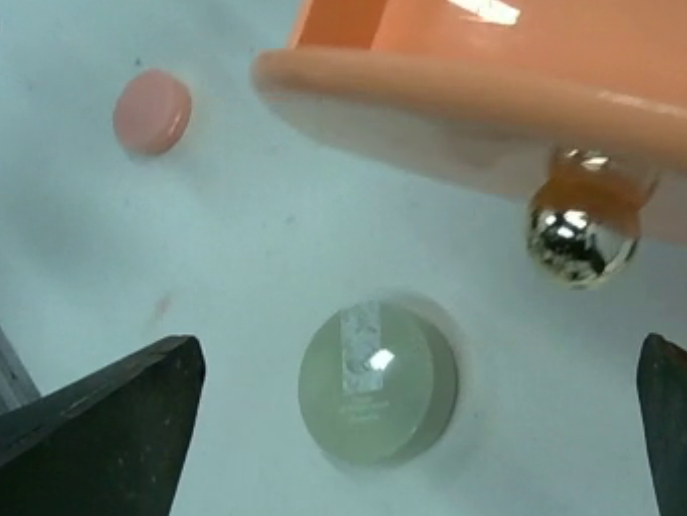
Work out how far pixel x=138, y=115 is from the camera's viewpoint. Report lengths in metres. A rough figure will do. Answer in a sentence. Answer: The camera's distance to pixel x=138, y=115 comes out to 0.54 m.
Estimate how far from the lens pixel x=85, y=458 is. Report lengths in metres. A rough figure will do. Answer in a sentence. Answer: Pixel x=85, y=458 has a depth from the camera of 0.11 m.
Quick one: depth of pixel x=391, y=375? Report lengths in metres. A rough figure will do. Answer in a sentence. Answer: Pixel x=391, y=375 has a depth from the camera of 0.37 m.
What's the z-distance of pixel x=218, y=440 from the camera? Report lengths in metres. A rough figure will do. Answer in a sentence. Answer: The camera is separated from pixel x=218, y=440 by 0.45 m.
